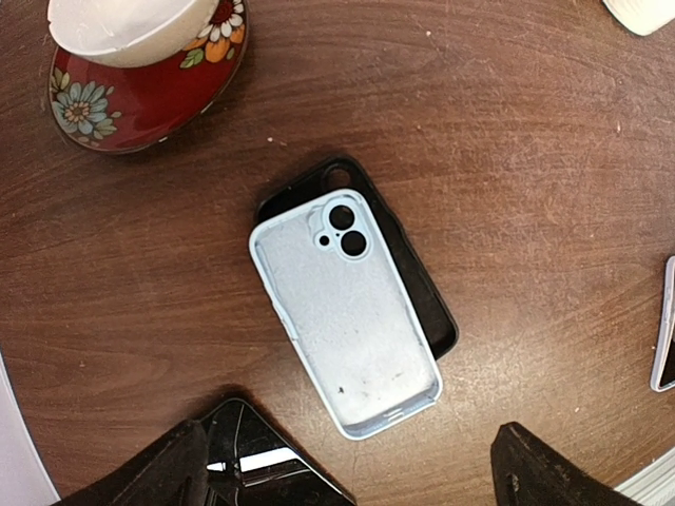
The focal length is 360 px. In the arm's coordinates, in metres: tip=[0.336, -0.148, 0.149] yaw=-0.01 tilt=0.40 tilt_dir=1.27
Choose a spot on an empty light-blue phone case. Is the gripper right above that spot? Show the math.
Empty light-blue phone case: at (343, 311)
Going straight down, the gripper lands at: (326, 342)
Offset right in the picture ≈ 0.011 m
Offset up in the picture ≈ 0.019 m
Picture right, in the arm's axes = (cos(yaw), sin(yaw)) = (cos(-0.01), sin(-0.01)) = (1.000, -0.010)
Picture up, in the arm's axes = (-sin(yaw), cos(yaw)) = (0.010, 1.000)
Move = offset right × picture right + offset up × picture up = 0.011 × (1.000, -0.010) + 0.019 × (0.010, 1.000) = (0.011, 0.019) m
Target = tip + move = (0.336, -0.148) + (0.011, 0.019) = (0.347, -0.129) m
Length of the move = √(0.011² + 0.019²) = 0.022 m
Lined up (within 0.02 m)? 0.022 ≥ 0.02, so no
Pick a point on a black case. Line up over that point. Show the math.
Black case: at (422, 300)
Going straight down, the gripper lands at: (326, 342)
Offset right in the picture ≈ 0.065 m
Offset up in the picture ≈ 0.023 m
Picture right, in the arm's axes = (cos(yaw), sin(yaw)) = (cos(-0.01), sin(-0.01)) = (1.000, -0.010)
Picture up, in the arm's axes = (-sin(yaw), cos(yaw)) = (0.010, 1.000)
Move = offset right × picture right + offset up × picture up = 0.065 × (1.000, -0.010) + 0.023 × (0.010, 1.000) = (0.065, 0.022) m
Target = tip + move = (0.336, -0.148) + (0.065, 0.022) = (0.401, -0.126) m
Length of the move = √(0.065² + 0.022²) = 0.069 m
Lined up already (within 0.02 m)? 0.069 ≥ 0.02, so no
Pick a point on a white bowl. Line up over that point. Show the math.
White bowl: at (137, 63)
Going straight down, the gripper lands at: (326, 342)
Offset right in the picture ≈ -0.120 m
Offset up in the picture ≈ 0.174 m
Picture right, in the arm's axes = (cos(yaw), sin(yaw)) = (cos(-0.01), sin(-0.01)) = (1.000, -0.010)
Picture up, in the arm's axes = (-sin(yaw), cos(yaw)) = (0.010, 1.000)
Move = offset right × picture right + offset up × picture up = -0.120 × (1.000, -0.010) + 0.174 × (0.010, 1.000) = (-0.118, 0.175) m
Target = tip + move = (0.336, -0.148) + (-0.118, 0.175) = (0.218, 0.027) m
Length of the move = √((-0.118)² + 0.175²) = 0.211 m
Lined up already (within 0.02 m)? 0.211 ≥ 0.02, so no
